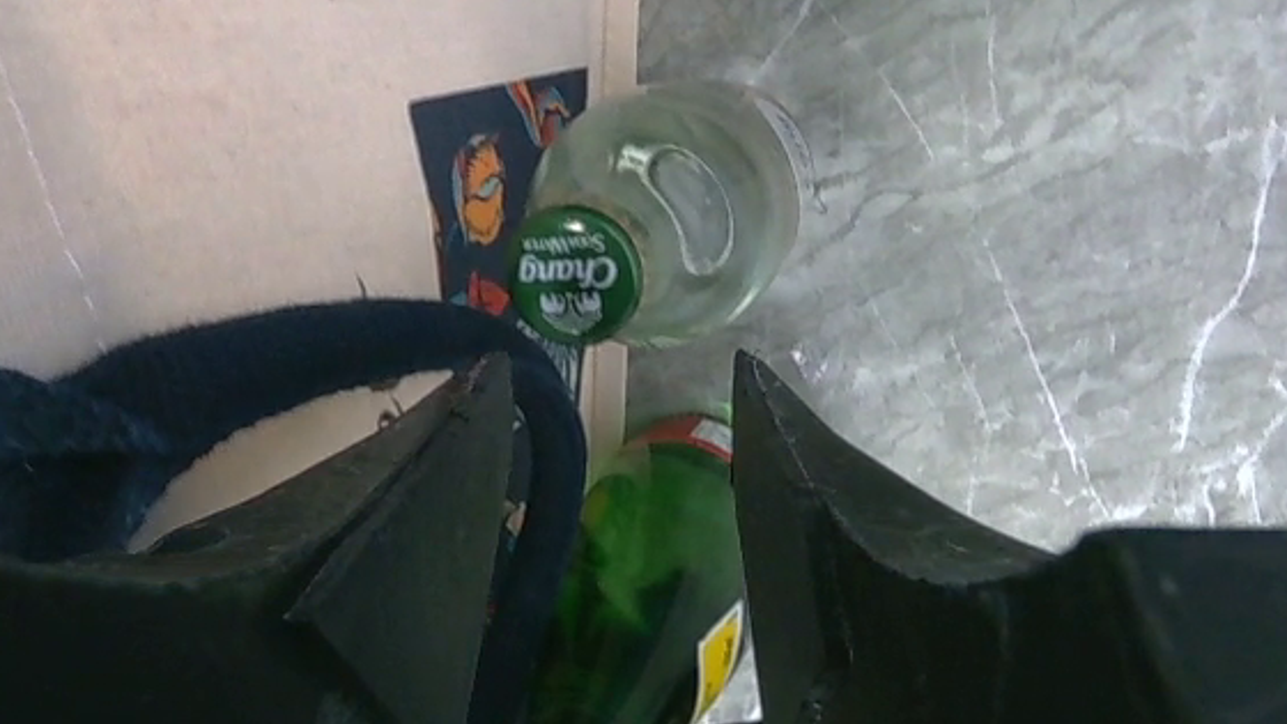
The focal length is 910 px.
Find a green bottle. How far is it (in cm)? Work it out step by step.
Position in the image: (644, 614)
Edge pixels: (560, 596), (738, 657)
Apparent size = √((738 − 560)² + (657 − 596)²) = 188 px
Real size ≈ 5.2 cm
Depth = focal length × real size / apparent size = 910 × 5.2 / 188 = 25.2 cm
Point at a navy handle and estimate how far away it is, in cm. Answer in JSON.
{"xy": [242, 350], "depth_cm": 11.2}
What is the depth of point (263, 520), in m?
0.080
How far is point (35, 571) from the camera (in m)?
0.041
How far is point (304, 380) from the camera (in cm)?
12.1
